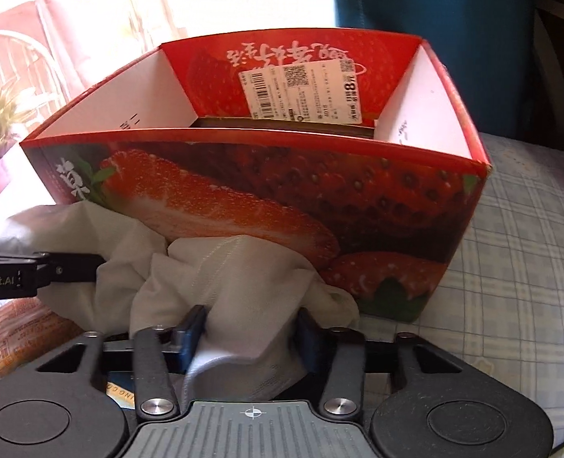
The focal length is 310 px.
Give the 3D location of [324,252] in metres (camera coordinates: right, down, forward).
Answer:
(0.022, 0.012, 0.164)

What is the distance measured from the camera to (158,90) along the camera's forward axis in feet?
1.061

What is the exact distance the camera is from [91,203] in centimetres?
19.2

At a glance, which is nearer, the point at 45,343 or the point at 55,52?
the point at 45,343

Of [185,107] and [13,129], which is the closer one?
[185,107]

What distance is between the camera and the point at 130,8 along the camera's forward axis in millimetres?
586

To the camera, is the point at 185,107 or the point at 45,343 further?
the point at 185,107

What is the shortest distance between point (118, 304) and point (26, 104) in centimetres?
54.9

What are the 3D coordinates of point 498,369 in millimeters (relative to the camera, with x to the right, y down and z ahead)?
(152, 92, 159)

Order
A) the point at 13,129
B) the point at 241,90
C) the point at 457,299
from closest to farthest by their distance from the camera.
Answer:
the point at 457,299 < the point at 241,90 < the point at 13,129

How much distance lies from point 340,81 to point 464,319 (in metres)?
0.255

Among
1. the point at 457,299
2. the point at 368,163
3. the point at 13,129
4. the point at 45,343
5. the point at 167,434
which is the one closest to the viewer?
the point at 167,434

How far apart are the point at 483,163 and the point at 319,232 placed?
0.084m

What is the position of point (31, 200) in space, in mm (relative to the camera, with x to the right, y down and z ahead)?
(-367, -48, 349)

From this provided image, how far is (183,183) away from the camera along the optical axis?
15.5cm

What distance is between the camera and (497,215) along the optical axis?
0.824ft

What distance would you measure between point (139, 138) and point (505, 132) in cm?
46.6

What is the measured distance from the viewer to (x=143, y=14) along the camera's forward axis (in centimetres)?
63.3

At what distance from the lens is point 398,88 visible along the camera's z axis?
0.283 meters

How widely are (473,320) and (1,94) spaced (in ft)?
2.400

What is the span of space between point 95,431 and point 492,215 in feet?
1.059

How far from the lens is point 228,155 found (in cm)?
13.2

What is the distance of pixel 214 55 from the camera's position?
1.036 ft
